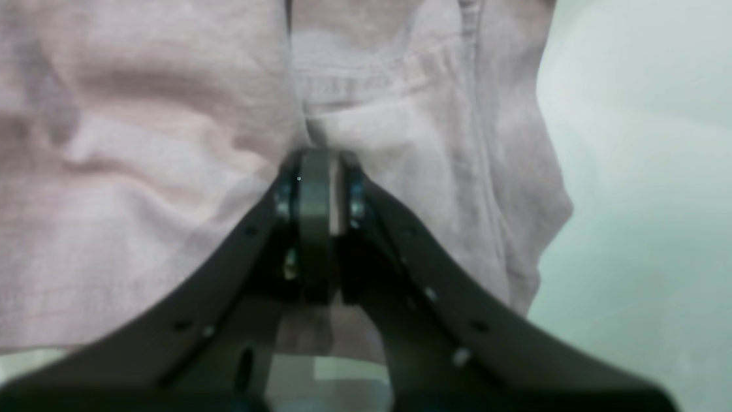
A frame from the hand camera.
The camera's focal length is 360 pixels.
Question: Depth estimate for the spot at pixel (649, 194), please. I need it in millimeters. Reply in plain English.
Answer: Looking through the camera, the spot at pixel (649, 194) is about 130 mm away.

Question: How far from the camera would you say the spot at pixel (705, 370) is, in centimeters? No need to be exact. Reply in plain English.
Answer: The camera is separated from the spot at pixel (705, 370) by 15 cm.

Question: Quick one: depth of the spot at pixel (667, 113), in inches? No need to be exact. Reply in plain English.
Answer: The estimated depth of the spot at pixel (667, 113) from the camera is 5 in.

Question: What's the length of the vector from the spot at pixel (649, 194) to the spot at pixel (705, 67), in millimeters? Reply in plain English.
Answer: Measured in 3D, the distance from the spot at pixel (649, 194) to the spot at pixel (705, 67) is 47 mm.

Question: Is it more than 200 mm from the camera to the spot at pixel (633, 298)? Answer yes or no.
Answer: No

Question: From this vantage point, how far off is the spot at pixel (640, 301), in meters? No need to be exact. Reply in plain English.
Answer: The camera is separated from the spot at pixel (640, 301) by 0.14 m.

